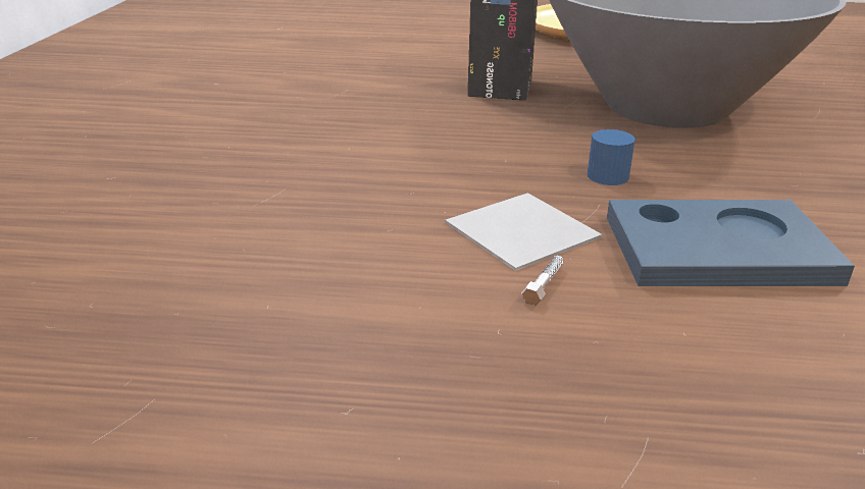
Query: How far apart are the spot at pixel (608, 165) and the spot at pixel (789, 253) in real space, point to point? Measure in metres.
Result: 0.128 m
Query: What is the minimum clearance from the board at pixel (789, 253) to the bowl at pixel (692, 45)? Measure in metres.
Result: 0.114 m
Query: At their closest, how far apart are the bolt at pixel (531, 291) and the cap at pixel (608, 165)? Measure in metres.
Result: 0.111 m
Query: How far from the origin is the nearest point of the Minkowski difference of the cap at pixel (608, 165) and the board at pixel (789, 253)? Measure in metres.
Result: 0.044 m
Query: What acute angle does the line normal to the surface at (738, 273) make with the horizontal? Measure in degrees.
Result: 0°
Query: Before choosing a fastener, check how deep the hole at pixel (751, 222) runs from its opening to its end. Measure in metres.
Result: 0.005 m
